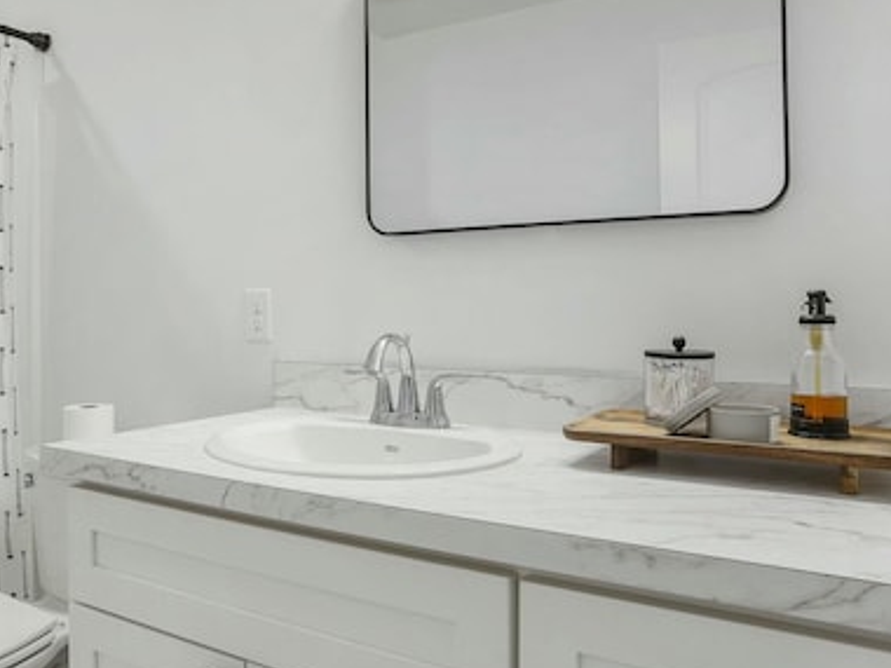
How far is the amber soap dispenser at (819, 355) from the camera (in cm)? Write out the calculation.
Edges: (819, 289), (819, 439)
True size ≈ 19.6 cm
Apparent size = 439 - 289 = 150 px
Focal length ≈ 760 px
Depth = focal length · true size / apparent size = 760 · 19.6 / 150 = 99.3 cm
